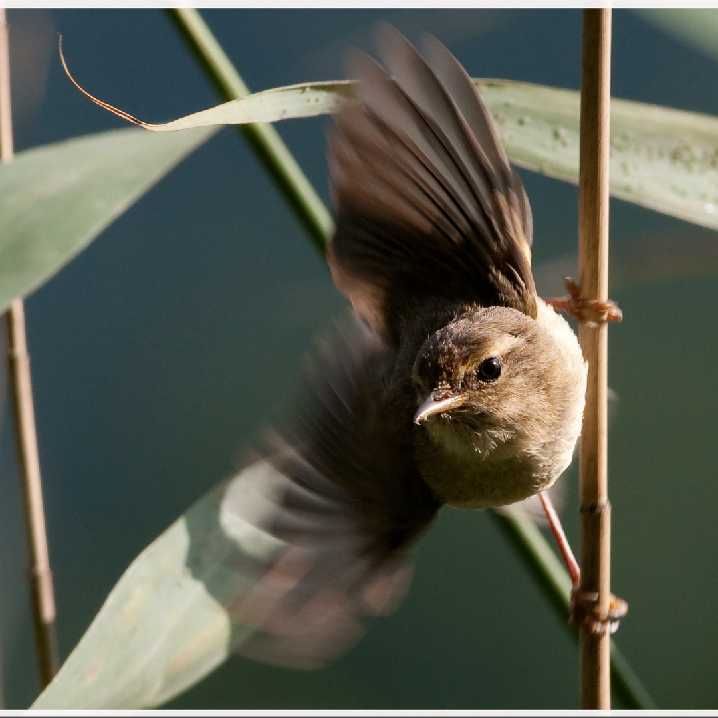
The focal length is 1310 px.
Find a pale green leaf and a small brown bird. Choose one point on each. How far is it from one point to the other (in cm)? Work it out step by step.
Pale green leaf: at (652, 161), depth ≈ 25.0 cm
Small brown bird: at (403, 368), depth ≈ 26.2 cm
Gap in the image plane ≈ 6.1 cm
Depth gap = 26.2 - 25.0 = 1.2 cm
Straight-line distance = sqrt(gap in the image plane^2 + depth gap^2) = sqrt(6.1^2 + 1.2^2) = 6.2 cm
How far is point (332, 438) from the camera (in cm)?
25.7
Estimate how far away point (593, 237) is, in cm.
22.9
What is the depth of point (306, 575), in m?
0.253
